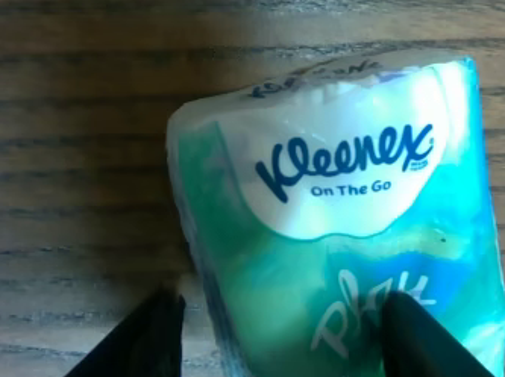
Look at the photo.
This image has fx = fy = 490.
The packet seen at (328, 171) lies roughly 3.6 centimeters from the fingertips.
